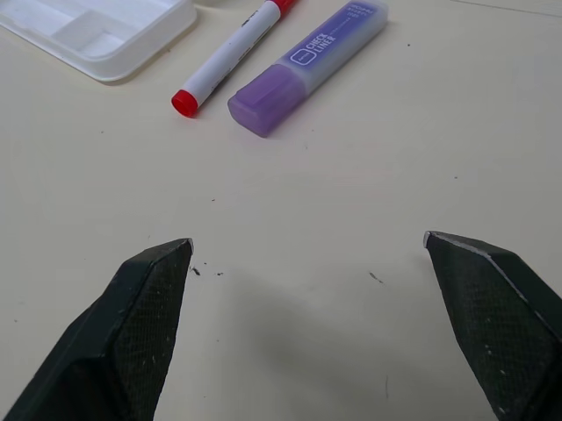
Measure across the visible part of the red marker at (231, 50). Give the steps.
Actual size ≈ 1.3 cm
Edge pixels: (224, 44), (241, 59)
Apparent size = √((241 - 224)² + (59 - 44)²) = 23 px
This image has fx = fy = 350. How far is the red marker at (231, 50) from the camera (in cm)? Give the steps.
Depth = focal length · actual size / apparent size = 350 · 1.3 / 23 = 19.8 cm
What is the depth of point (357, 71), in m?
0.19
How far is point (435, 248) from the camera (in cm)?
9.7
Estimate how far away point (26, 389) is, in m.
0.05
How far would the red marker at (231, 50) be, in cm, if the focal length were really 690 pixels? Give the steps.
Depth = focal length · actual size / apparent size = 690 · 1.3 / 23 = 39.0 cm
